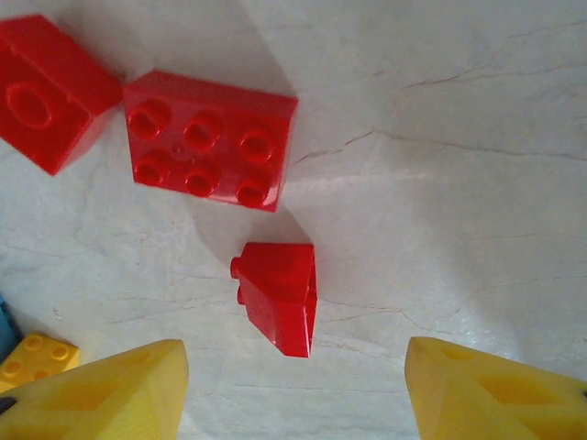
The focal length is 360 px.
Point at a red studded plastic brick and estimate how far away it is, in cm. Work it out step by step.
Position in the image: (206, 139)
Edges: (128, 123), (285, 155)
Apparent size = sqrt((285 - 128)^2 + (155 - 123)^2) = 160 px
True size: about 4.5 cm
Depth = focal length * true size / apparent size = 360 * 4.5 / 160 = 10.1 cm
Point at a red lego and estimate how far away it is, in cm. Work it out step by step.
Position in the image: (276, 272)
Edges: (273, 244), (273, 344)
Apparent size = 344 - 244 = 100 px
True size: about 4.0 cm
Depth = focal length * true size / apparent size = 360 * 4.0 / 100 = 14.4 cm
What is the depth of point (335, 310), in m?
0.17
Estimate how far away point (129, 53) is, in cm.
11.1
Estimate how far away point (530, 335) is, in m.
0.16
